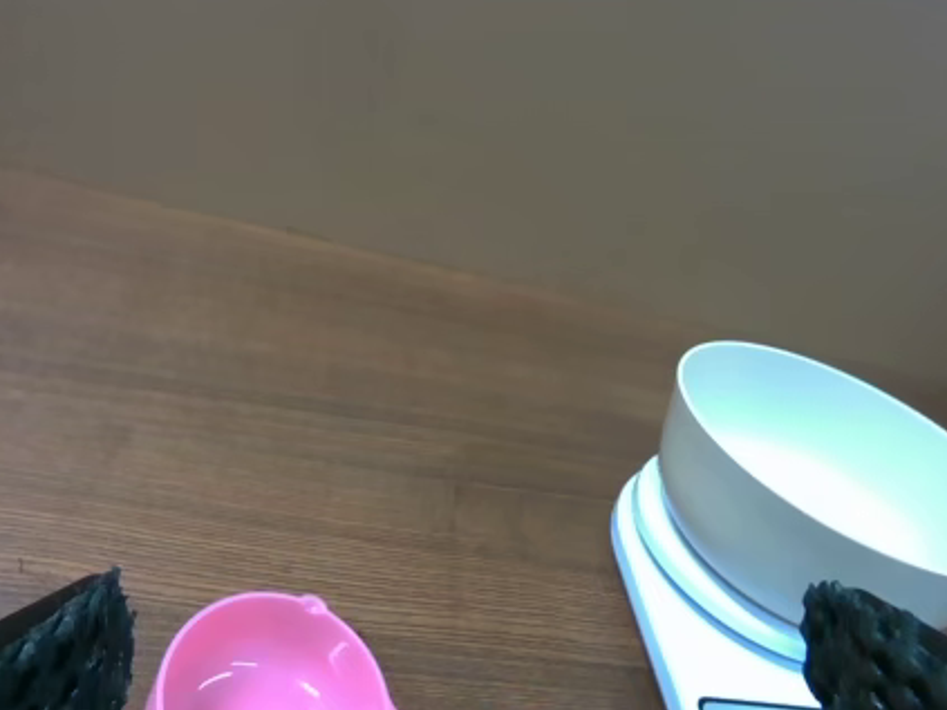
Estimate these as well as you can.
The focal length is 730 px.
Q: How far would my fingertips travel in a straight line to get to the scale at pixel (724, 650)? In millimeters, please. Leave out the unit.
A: 250
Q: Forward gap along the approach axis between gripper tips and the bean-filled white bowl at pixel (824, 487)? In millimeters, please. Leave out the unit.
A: 257
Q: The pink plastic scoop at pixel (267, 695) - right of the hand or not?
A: No.
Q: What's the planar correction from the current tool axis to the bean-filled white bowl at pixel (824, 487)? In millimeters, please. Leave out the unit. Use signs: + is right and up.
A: [187, -165]
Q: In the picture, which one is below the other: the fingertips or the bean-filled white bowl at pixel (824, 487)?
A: The fingertips.
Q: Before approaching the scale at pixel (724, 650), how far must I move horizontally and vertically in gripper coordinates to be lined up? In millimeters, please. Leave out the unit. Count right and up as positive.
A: [102, -172]
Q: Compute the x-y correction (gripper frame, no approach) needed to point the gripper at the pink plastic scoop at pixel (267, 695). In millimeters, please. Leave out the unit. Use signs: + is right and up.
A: [-72, -133]
